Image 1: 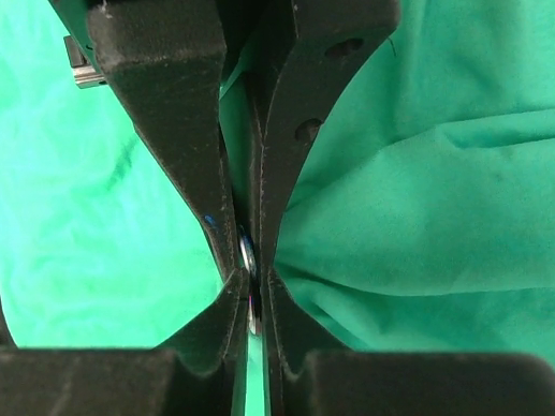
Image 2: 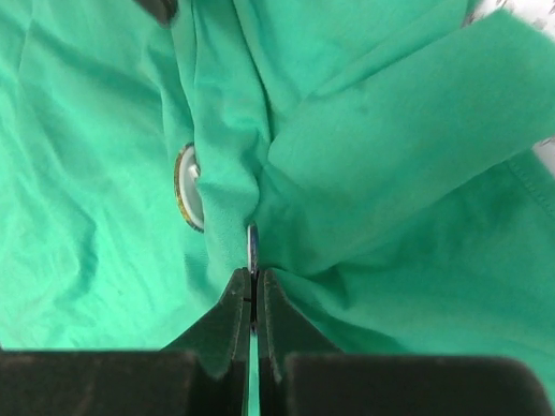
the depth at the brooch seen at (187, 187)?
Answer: About 195 millimetres.
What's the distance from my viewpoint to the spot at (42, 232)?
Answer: About 298 millimetres.
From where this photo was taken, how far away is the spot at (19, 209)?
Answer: About 302 millimetres.
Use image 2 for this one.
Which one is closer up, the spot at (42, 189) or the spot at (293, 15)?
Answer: The spot at (293, 15).
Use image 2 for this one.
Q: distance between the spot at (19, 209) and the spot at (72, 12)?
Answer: About 147 millimetres.
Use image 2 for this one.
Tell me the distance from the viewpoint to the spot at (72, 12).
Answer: About 247 millimetres.
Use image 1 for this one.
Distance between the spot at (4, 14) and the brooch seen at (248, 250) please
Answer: About 294 millimetres.
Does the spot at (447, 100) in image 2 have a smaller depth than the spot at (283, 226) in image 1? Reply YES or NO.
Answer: YES.
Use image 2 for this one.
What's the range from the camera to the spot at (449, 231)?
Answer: About 180 millimetres.
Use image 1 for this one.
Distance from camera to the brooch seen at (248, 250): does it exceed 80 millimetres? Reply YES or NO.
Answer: YES.
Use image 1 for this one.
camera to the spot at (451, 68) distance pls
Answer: About 183 millimetres.
